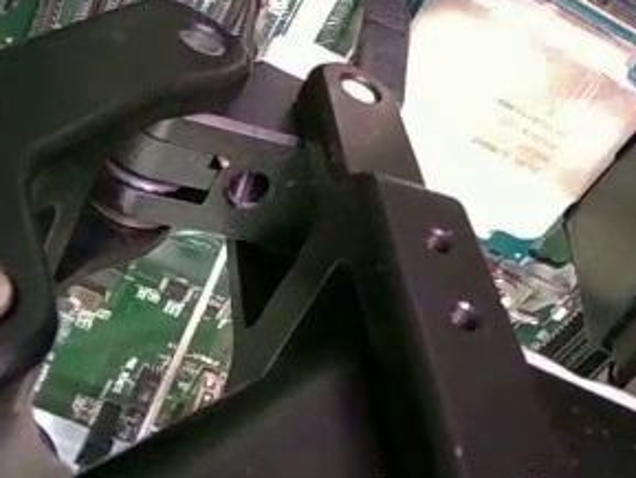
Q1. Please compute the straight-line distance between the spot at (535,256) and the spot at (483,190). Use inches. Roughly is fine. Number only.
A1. 1

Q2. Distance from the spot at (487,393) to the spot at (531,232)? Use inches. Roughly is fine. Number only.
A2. 4

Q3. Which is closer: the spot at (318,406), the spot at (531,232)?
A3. spot at (318,406)

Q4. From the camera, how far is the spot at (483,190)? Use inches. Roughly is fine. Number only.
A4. 6

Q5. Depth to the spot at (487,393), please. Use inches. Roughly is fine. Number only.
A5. 3

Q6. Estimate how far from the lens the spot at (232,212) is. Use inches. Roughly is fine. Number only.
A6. 4

